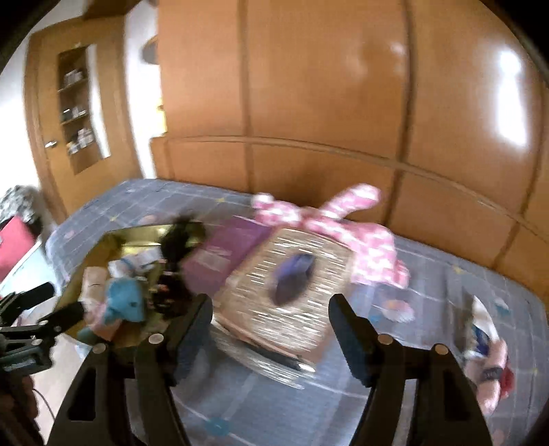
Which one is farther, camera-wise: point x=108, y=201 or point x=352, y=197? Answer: Point x=108, y=201.
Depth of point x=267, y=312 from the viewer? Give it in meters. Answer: 0.183 m.
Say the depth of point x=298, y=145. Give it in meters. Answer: 0.471 m.
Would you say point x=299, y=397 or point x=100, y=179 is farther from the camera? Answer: Point x=100, y=179.
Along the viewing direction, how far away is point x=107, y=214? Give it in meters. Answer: 0.576 m.
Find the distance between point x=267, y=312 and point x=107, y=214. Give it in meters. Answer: 0.707 m.
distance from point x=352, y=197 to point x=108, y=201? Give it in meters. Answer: 0.867 m.
